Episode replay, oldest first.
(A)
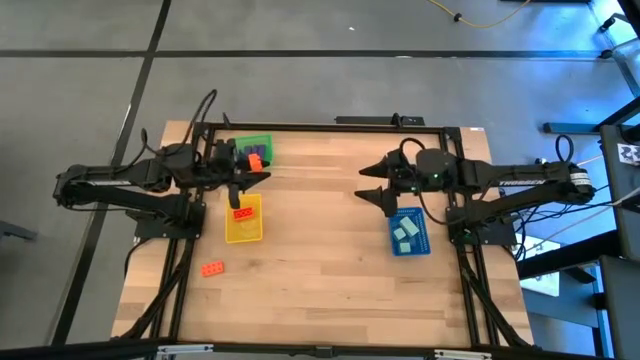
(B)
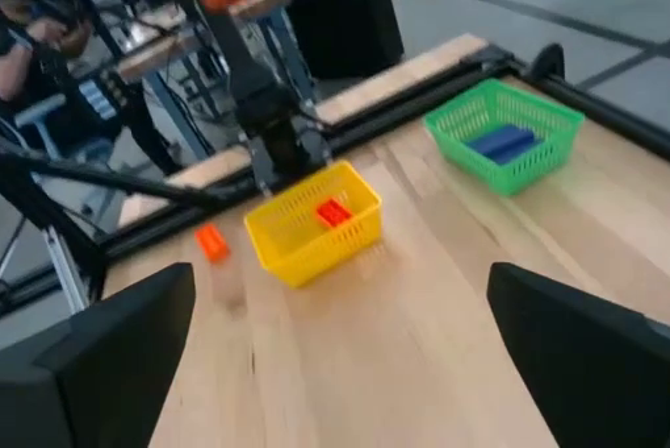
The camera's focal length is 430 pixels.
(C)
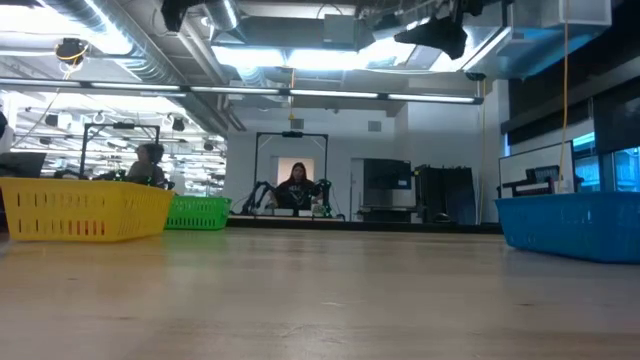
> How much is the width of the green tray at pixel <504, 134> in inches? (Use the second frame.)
Around 6.5 in across.
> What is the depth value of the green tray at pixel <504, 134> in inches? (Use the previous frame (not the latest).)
Its depth is about 20.9 in.
